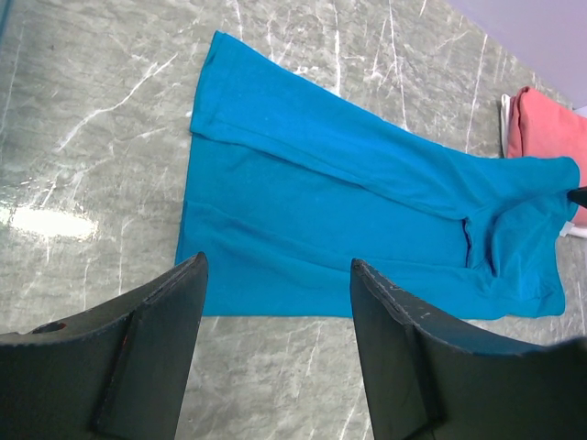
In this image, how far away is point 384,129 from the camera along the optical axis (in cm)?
42.2

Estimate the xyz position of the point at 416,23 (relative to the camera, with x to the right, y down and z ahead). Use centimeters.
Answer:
(17.9, -28.6, 51.1)

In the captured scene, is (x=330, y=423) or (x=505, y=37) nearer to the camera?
(x=330, y=423)

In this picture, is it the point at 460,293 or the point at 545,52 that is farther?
the point at 545,52

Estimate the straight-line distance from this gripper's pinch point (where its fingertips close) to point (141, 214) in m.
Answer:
0.175

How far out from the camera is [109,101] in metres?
0.280

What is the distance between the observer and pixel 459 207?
18.98 inches

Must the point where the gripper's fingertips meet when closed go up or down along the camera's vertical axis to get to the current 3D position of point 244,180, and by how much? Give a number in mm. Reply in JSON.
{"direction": "up", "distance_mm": 56}

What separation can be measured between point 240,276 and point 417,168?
10.50 inches

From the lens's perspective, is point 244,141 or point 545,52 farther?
point 545,52

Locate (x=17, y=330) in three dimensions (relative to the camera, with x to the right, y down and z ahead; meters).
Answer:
(-0.179, 0.071, 0.232)

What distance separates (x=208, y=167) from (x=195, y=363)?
6.45 inches

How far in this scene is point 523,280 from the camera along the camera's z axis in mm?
526

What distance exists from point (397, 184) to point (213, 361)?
0.927 feet

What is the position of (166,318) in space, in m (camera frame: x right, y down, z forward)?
(-0.036, 0.028, 0.103)

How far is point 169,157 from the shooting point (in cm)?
29.9

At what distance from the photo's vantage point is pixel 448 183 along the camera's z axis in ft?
1.555

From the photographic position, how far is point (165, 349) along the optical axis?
0.336ft

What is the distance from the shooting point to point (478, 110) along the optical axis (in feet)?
1.853

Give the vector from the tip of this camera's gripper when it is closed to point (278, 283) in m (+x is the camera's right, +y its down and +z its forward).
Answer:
(-0.007, 0.039, 0.181)

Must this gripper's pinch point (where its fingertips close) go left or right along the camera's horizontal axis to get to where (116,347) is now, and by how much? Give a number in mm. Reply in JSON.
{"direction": "left", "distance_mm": 31}

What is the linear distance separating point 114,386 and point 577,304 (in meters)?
0.815

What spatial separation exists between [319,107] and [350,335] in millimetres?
241

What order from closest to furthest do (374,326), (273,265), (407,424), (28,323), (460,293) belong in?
(407,424) < (374,326) < (28,323) < (273,265) < (460,293)

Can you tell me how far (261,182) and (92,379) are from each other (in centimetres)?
28.1

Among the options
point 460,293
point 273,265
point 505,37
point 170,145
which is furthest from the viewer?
point 505,37

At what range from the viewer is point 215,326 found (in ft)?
0.983
